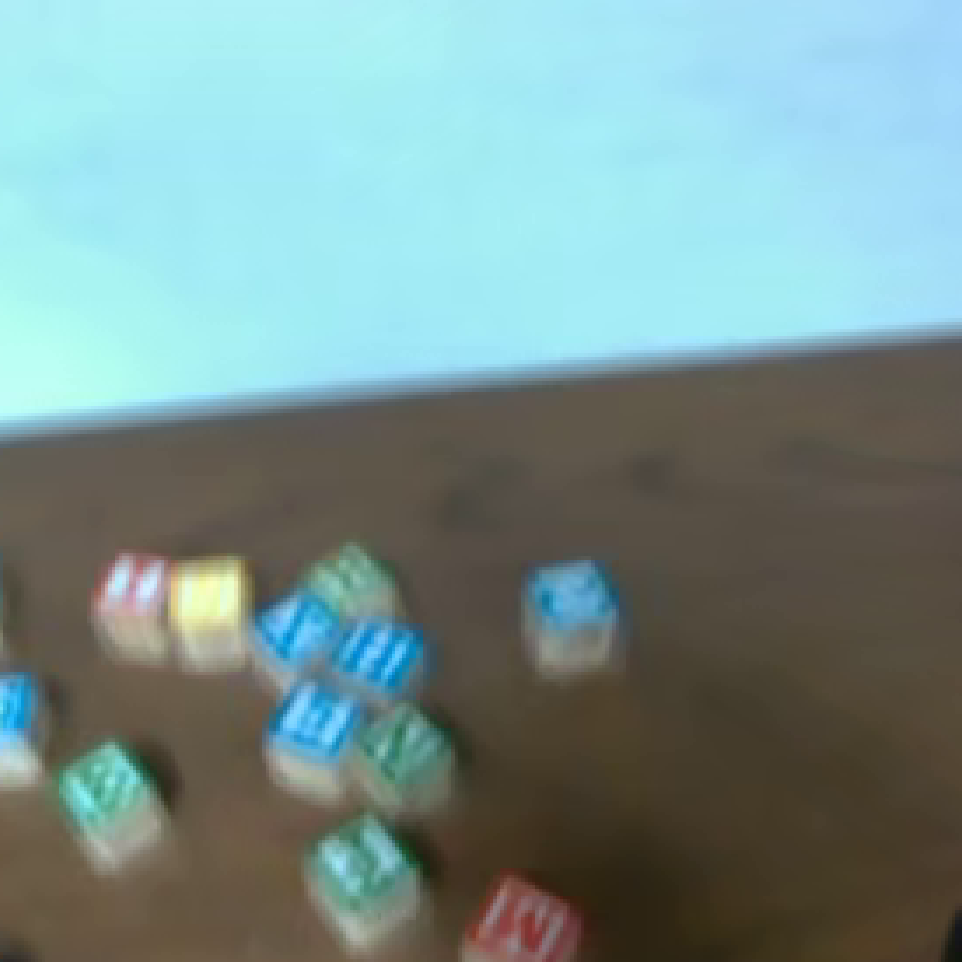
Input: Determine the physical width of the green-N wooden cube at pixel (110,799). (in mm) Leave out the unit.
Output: 32
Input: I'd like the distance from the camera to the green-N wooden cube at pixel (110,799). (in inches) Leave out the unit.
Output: 16.6
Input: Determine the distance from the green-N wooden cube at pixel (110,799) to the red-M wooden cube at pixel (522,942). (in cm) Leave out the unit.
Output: 15.8
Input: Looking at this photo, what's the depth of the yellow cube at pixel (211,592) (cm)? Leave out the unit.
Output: 48.4
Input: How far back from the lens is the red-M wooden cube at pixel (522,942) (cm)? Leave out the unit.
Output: 37.1
